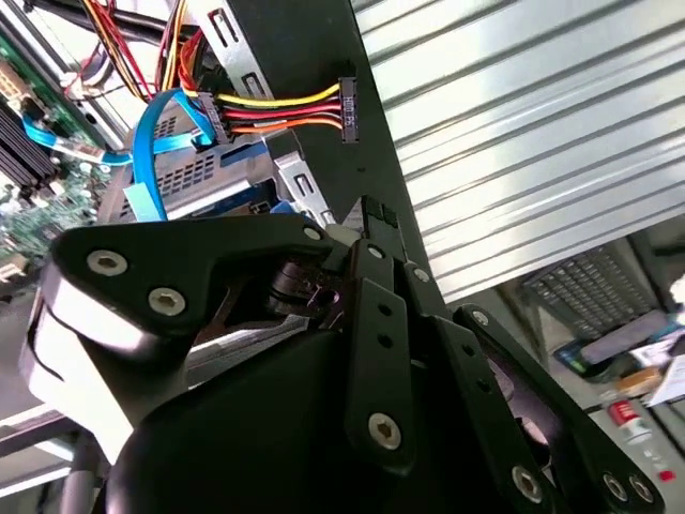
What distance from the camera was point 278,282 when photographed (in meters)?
0.110

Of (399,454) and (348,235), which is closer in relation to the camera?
(399,454)

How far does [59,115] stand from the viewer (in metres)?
0.292

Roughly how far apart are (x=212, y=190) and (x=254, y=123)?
0.064 meters

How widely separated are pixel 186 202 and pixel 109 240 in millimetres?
141

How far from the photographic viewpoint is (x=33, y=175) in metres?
0.309

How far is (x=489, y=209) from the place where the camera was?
46.0 cm

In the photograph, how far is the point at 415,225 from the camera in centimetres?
21.0

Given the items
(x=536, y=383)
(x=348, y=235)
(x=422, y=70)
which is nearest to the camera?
(x=536, y=383)

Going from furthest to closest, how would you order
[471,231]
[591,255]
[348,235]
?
[591,255], [471,231], [348,235]

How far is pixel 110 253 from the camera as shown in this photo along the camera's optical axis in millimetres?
74

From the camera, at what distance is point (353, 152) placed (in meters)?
0.175

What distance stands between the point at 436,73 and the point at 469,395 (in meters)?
0.320

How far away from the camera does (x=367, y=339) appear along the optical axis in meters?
0.081

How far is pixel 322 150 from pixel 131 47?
0.649 ft

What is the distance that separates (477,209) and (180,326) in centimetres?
43.0

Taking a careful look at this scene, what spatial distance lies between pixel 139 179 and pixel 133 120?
199mm

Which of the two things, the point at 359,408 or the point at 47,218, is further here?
the point at 47,218

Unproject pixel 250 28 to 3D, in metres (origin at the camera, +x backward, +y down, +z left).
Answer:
(-0.136, -0.073, 0.029)

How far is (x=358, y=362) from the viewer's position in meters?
0.075

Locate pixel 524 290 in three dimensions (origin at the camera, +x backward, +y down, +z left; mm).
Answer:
(-703, 60, -306)

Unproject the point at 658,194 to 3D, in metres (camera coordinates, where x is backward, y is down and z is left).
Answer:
(-0.490, -0.071, -0.372)

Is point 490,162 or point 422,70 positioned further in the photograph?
point 490,162
